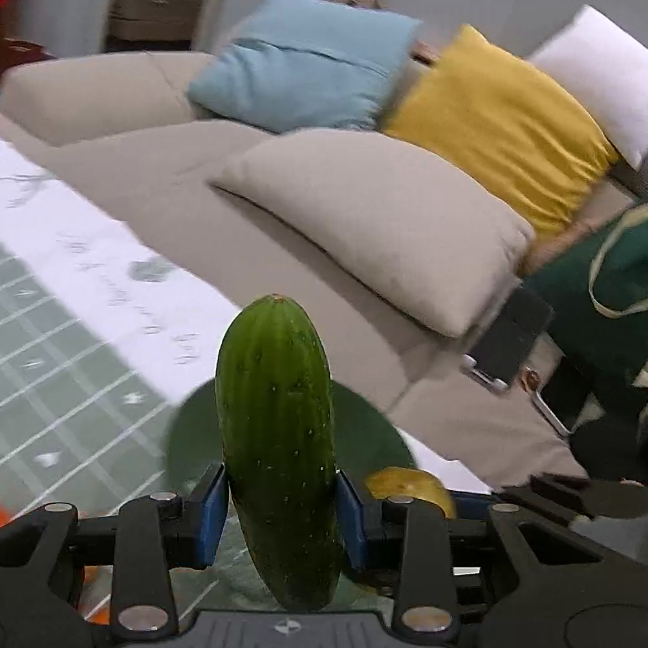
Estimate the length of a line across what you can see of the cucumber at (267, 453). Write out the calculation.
Real size ≈ 3.0 cm
Endpoints: (224, 457), (333, 449)
Size in pixels = √((333 − 224)² + (457 − 449)²) = 109 px
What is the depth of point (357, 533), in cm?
10.7
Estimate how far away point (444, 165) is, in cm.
77.3
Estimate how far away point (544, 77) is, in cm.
72.1
